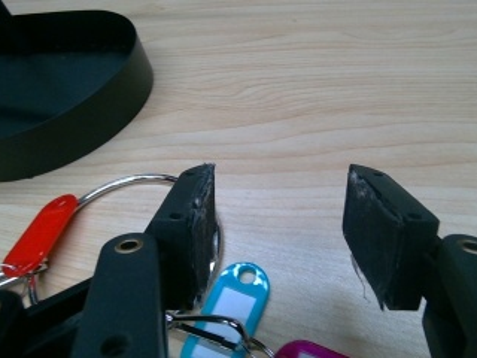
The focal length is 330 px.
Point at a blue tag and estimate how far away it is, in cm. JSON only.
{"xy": [237, 296], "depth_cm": 12.5}
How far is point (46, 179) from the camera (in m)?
0.187
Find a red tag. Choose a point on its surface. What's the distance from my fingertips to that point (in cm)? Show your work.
Where the fingertips would meet: pixel (279, 197), depth ~ 11.2 cm
Red tag: pixel (30, 251), depth ~ 14.2 cm
Forward = object depth - fingertip depth = 14.2 - 11.2 = 3.0 cm
Right of the fingertips ~ -10.8 cm
Down from the fingertips ~ 2.6 cm
Distance = sqrt(forward**2 + right**2 + down**2) = sqrt(3.0**2 + (-10.8)**2 + 2.6**2) = 11.5 cm
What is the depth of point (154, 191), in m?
0.169
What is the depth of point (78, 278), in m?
0.142
